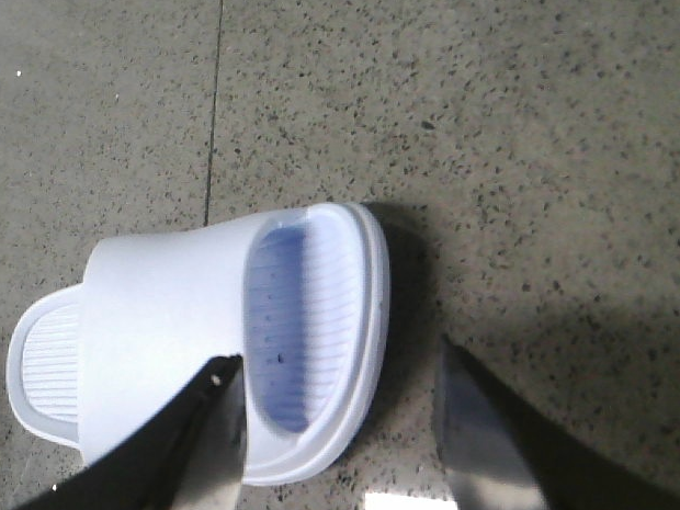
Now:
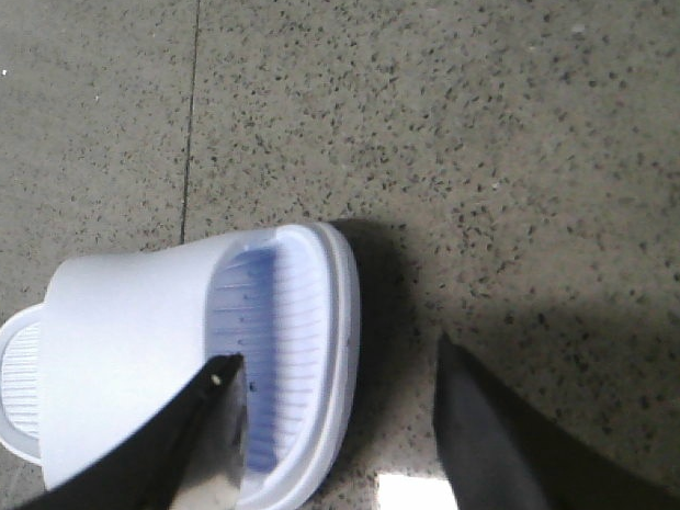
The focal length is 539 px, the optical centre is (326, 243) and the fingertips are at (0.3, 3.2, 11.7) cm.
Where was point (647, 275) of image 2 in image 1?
[653, 242]
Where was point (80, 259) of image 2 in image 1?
[116, 239]
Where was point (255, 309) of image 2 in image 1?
[282, 287]
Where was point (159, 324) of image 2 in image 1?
[197, 297]
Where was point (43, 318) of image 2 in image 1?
[78, 299]
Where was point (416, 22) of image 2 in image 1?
[435, 22]
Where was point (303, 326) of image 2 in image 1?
[334, 298]
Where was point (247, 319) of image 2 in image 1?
[274, 296]
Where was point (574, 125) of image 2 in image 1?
[584, 111]
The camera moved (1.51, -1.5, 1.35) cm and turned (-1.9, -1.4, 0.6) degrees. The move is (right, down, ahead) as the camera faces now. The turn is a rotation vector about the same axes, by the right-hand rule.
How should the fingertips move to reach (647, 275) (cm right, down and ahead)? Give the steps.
Same point in image 1: (653, 242)
Lens distortion: small
Without the rotation = (653, 242) rotated by (1.9, 1.4, -0.6) degrees = (671, 220)
Shift in y = 220 - 275 = -55 px
Pixels from centre = 220 - 243 = -23 px
Depth = (focal length × move down - pixels from centre × move ahead) / shift = (539 × (-1.5) - (-23) × 1.35) / (-55) = (-808.5 - (-31.05)) / (-55) = -777.45 / (-55) = 14.1 cm
Right of the camera = (x - centre x) × depth / focal length = (647 - 326) × 14.1 / 539 = 8.4 cm
Down from the camera = (y - centre y) × depth / focal length = (275 - 243) × 14.1 / 539 = 0.8 cm
Offset = (right, down, depth) - fingertips = (8.4, 0.8, 14.1) - (0.3, 3.2, 11.7) = (8.1, -2.4, 2.4) cm
Is that point where the fingertips would close? no
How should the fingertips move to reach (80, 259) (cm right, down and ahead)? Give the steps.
Same point in image 1: (116, 239)
Lens distortion: small
Without the rotation = (116, 239) rotated by (1.9, 1.4, -0.6) degrees = (131, 223)
Shift in x = 131 - 80 = 51 px
Pixels from centre = 131 - 326 = -195 px
Depth = (focal length × move right - pixels from centre × move ahead) / shift = (539 × 1.51 - (-195) × 1.35) / 51 = (813.89 - (-263.25)) / 51 = 1077.14 / 51 = 21.1 cm
Right of the camera = (x - centre x) × depth / focal length = (80 - 326) × 21.1 / 539 = -9.6 cm
Down from the camera = (y - centre y) × depth / focal length = (259 - 243) × 21.1 / 539 = 0.6 cm
Offset = (right, down, depth) - fingertips = (-9.6, 0.6, 21.1) - (0.3, 3.2, 11.7) = (-9.9, -2.6, 9.4) cm
Is that point where the fingertips would close? no
